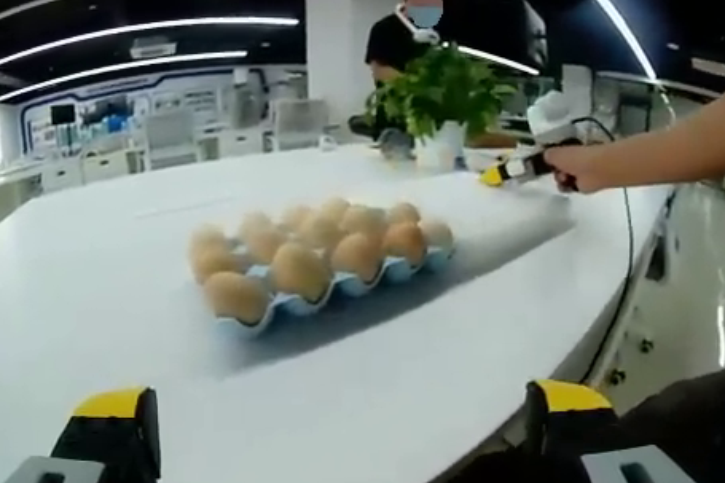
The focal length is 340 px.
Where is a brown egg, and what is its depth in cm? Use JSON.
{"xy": [359, 254], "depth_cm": 26.4}
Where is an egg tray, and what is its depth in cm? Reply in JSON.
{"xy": [397, 270], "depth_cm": 28.5}
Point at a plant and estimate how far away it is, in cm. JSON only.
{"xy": [446, 86], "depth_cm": 75.0}
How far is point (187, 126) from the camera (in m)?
2.47
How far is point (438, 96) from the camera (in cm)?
75.7
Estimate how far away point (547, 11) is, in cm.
351.8
